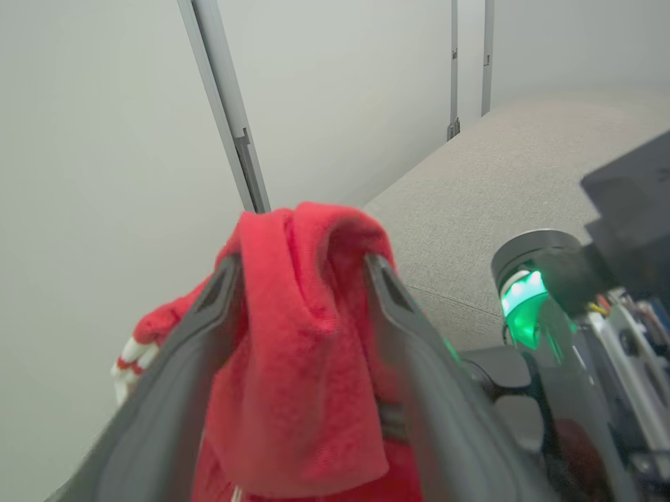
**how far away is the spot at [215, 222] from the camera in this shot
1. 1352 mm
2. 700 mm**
2

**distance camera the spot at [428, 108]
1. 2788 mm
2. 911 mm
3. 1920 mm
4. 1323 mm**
4

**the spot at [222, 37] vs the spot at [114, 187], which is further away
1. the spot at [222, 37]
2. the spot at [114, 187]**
1

